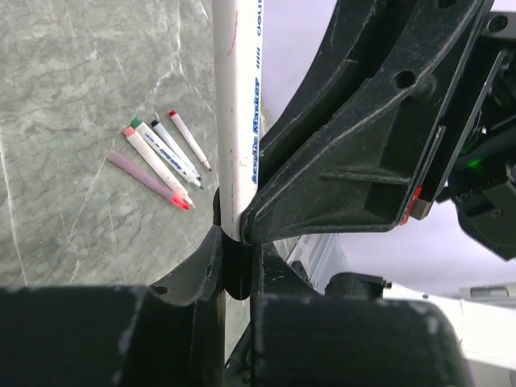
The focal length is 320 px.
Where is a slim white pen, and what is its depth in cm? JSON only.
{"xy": [237, 18], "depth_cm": 7.4}
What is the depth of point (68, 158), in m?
0.27
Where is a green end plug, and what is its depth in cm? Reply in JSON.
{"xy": [137, 121], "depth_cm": 32.7}
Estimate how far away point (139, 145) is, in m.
0.32
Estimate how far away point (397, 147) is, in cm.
13.2
